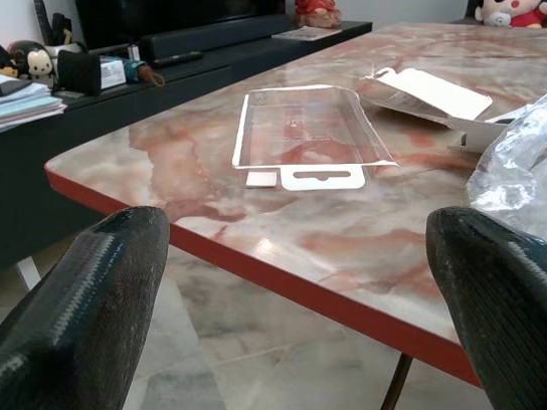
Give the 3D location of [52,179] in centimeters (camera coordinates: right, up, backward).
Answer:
(-18.0, 2.1, -32.9)

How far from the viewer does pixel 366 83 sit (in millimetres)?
389

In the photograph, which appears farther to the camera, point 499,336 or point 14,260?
point 14,260

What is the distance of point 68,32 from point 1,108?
1.662 ft

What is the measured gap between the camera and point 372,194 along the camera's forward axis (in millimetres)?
268

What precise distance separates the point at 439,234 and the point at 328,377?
93.6cm

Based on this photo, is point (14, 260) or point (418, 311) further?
point (14, 260)

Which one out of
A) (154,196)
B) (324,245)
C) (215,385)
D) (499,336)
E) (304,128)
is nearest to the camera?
(499,336)

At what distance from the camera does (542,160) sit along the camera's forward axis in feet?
0.663

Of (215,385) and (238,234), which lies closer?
(238,234)

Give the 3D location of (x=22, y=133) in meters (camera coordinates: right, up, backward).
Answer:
(-0.542, 0.155, -0.866)

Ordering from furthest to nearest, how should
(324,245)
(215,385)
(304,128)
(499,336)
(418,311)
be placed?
(215,385) > (304,128) > (324,245) > (418,311) > (499,336)

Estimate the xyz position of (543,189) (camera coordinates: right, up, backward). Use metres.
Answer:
(0.128, 0.007, -0.194)

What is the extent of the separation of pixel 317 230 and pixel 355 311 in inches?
2.23

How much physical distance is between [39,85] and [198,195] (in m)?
0.802

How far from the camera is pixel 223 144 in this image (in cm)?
34.8

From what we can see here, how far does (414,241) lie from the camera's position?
0.224 meters

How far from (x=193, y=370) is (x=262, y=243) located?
83.9cm

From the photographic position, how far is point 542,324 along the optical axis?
0.211 ft

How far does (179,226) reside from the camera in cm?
25.2

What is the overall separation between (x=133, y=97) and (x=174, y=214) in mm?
878

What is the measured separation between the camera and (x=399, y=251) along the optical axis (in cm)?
21.9

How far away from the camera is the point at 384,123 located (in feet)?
1.213
